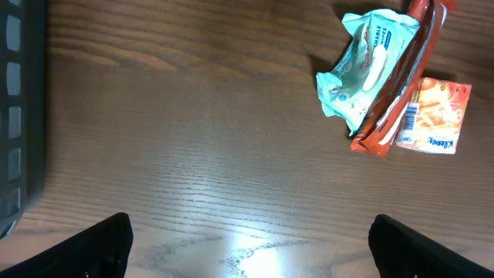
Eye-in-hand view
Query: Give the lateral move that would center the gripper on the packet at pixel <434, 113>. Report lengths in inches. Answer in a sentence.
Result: It's 7 inches right.
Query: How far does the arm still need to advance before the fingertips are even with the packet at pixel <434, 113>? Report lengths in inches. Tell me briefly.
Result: 7 inches.
